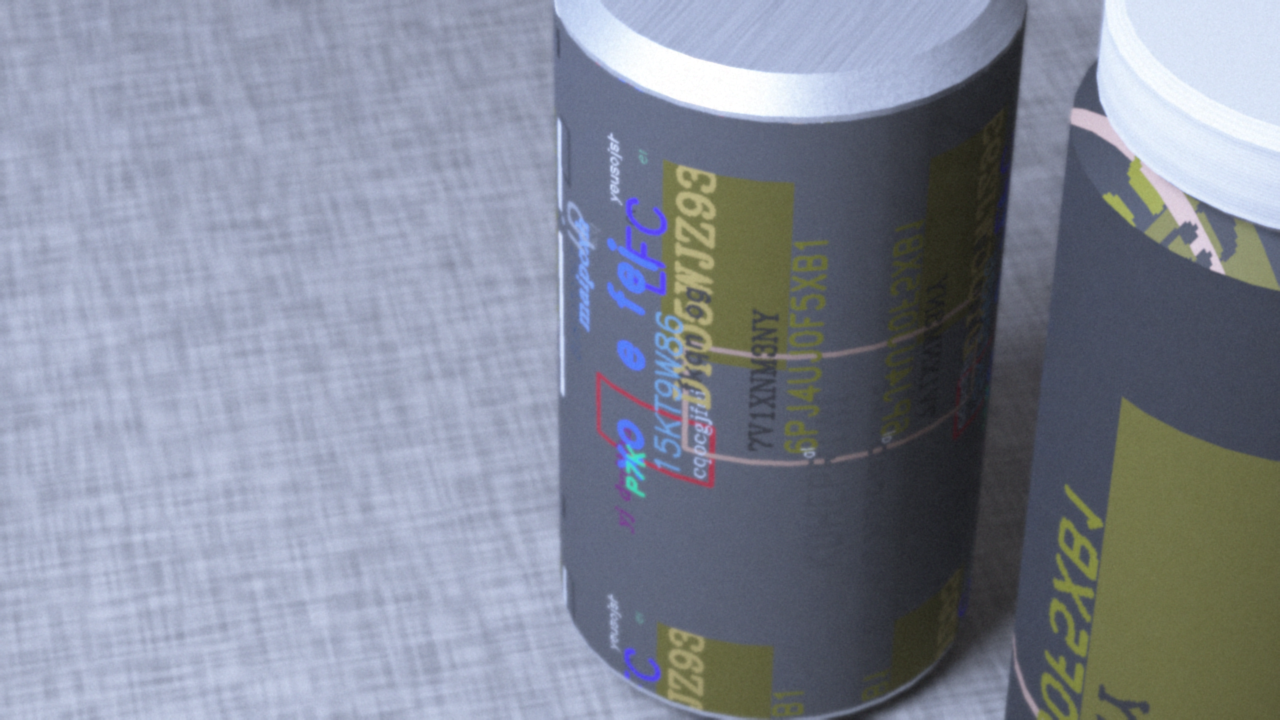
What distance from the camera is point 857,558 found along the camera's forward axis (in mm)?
480

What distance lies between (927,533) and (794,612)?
0.023 metres

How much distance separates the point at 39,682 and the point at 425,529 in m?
0.069

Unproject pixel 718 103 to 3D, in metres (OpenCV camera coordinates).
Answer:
(0.010, -0.034, 0.428)

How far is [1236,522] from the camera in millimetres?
417

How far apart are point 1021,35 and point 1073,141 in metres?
0.034

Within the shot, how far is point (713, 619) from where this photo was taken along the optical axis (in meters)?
0.487

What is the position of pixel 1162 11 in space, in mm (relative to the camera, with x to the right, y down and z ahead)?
(65, -43, 403)

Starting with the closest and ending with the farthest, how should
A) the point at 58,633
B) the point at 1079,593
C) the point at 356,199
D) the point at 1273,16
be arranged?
the point at 1273,16
the point at 1079,593
the point at 58,633
the point at 356,199

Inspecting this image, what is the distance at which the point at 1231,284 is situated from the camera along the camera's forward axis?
39.5 cm

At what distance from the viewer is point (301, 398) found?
56.5 centimetres

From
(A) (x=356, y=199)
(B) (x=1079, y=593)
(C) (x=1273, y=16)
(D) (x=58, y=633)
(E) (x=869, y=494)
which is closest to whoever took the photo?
(C) (x=1273, y=16)

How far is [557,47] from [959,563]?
4.28 inches

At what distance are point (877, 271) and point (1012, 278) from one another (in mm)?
150

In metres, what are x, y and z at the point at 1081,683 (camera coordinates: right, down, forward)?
(0.061, 0.045, 0.452)

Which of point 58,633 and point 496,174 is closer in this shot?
point 58,633

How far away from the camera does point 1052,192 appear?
2.009 feet

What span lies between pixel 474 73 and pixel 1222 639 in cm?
25.6

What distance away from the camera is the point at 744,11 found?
43.9 centimetres

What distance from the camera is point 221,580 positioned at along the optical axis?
529mm

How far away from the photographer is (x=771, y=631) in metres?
0.487

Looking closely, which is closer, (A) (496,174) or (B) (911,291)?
(B) (911,291)
